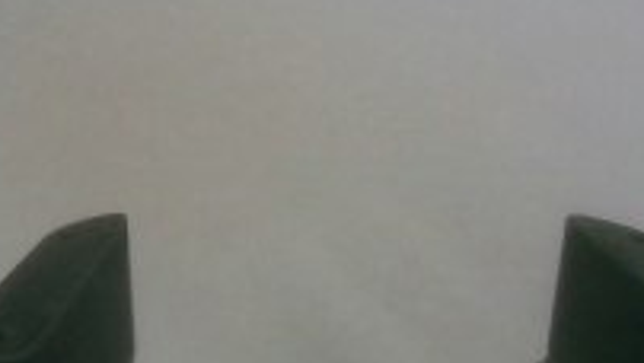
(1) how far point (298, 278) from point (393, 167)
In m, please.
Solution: About 0.05 m.
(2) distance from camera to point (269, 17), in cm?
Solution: It's roughly 27 cm from the lens.
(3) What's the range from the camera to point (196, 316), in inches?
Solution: About 7 in.
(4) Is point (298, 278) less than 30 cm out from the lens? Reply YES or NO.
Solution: YES.
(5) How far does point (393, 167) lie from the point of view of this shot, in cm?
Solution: 22 cm or so.
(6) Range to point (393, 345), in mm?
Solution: 182 mm or so.
